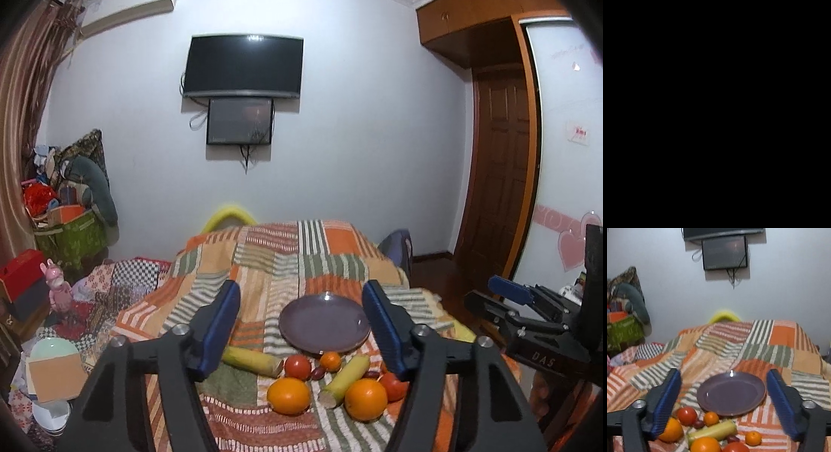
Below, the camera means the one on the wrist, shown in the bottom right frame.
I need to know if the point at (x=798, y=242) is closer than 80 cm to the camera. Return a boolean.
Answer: False
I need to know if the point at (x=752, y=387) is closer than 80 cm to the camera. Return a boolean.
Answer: True
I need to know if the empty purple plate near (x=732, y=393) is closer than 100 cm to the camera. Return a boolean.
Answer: True
